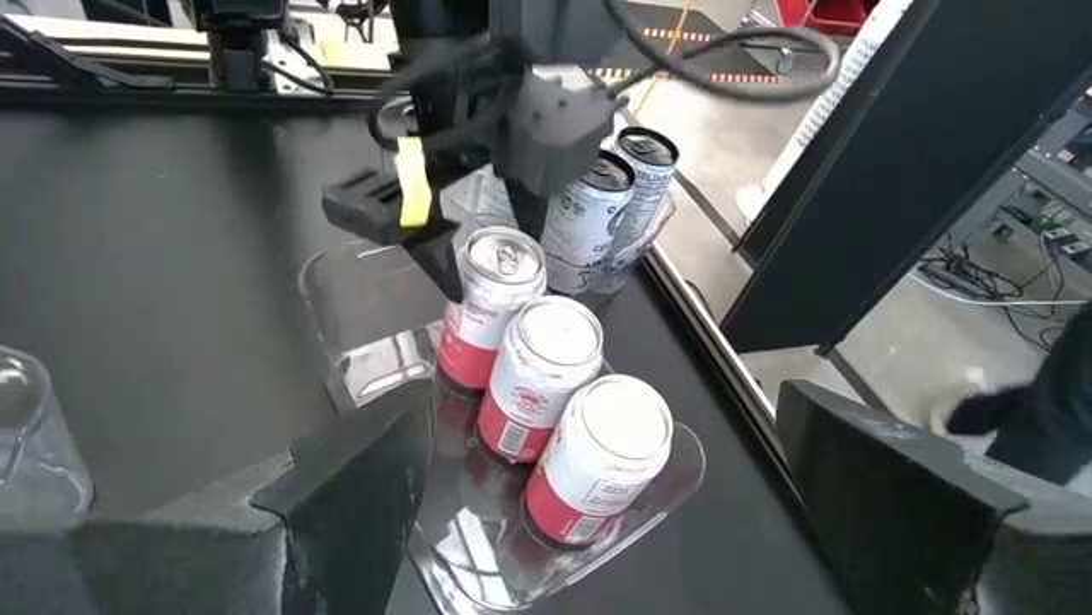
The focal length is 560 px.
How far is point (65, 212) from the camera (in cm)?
46.0
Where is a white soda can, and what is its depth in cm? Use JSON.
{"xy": [551, 347], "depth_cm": 33.4}
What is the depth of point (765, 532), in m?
0.43
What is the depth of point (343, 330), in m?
0.42
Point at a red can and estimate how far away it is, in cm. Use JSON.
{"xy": [502, 262], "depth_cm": 37.0}
